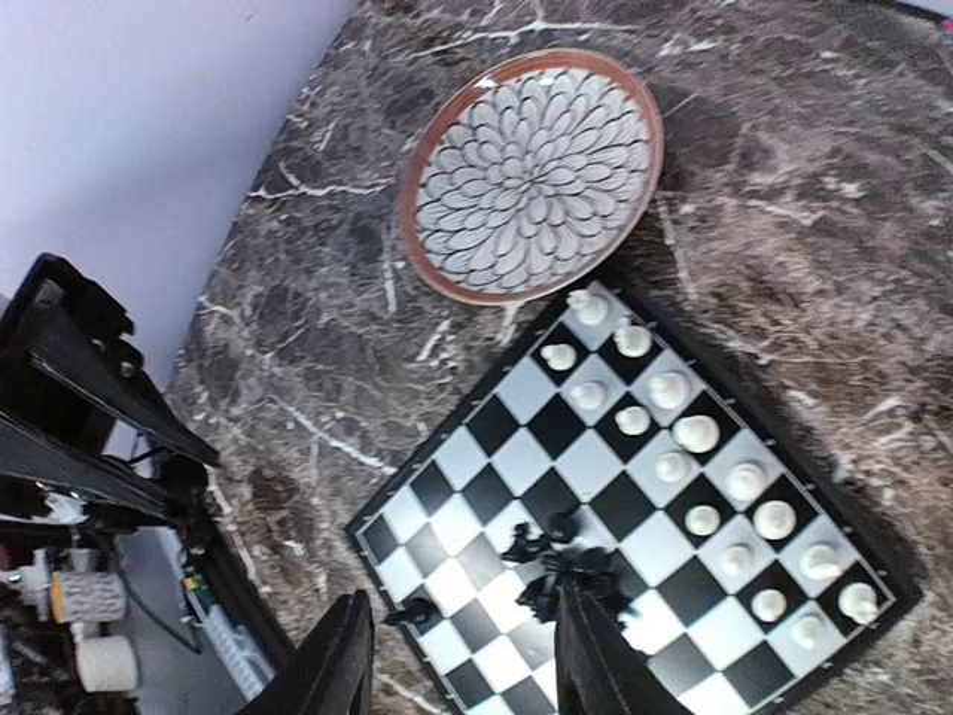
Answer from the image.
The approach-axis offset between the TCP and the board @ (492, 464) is 20 cm.
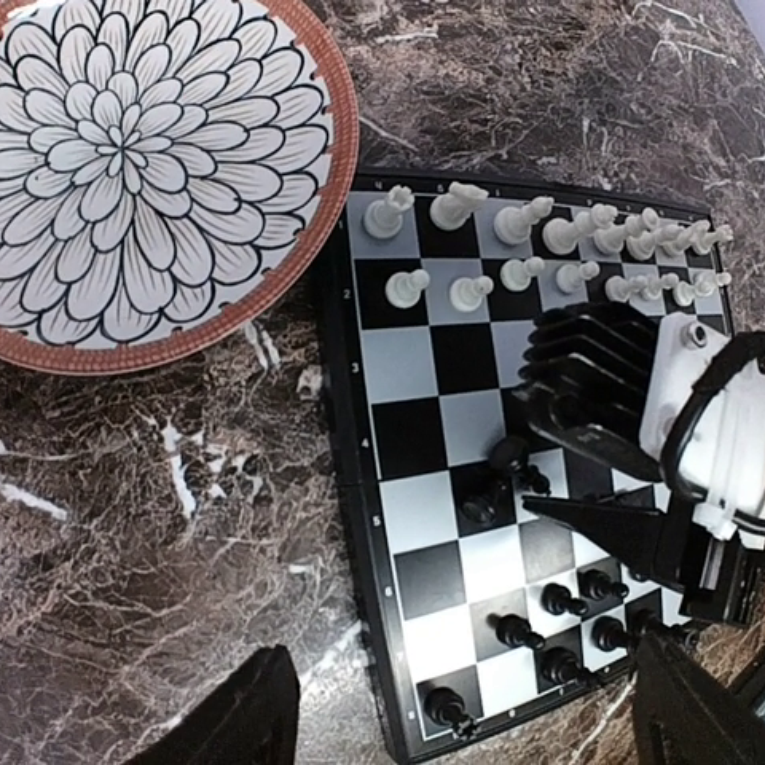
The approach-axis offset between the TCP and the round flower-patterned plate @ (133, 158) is 16 cm.
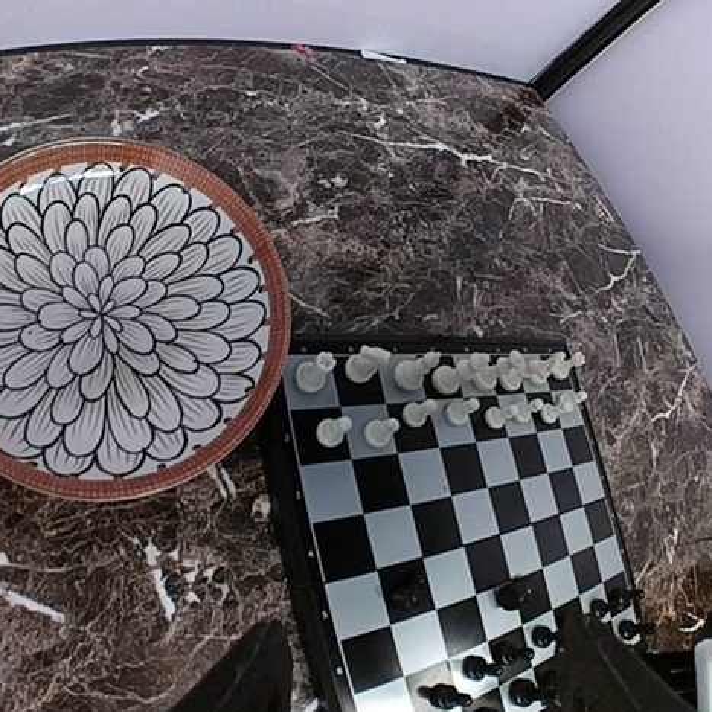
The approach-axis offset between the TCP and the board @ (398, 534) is 16 cm.
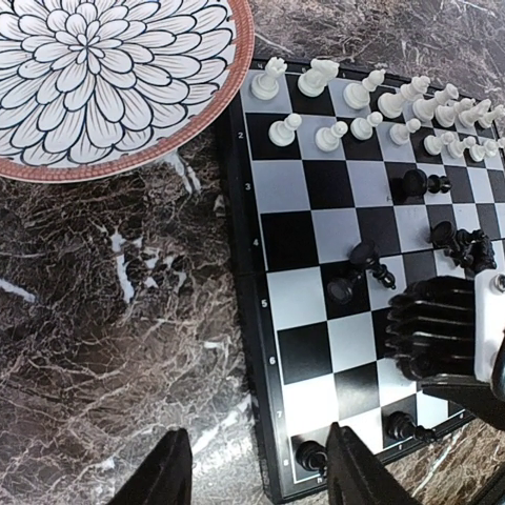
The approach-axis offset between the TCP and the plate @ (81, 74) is 15 cm.
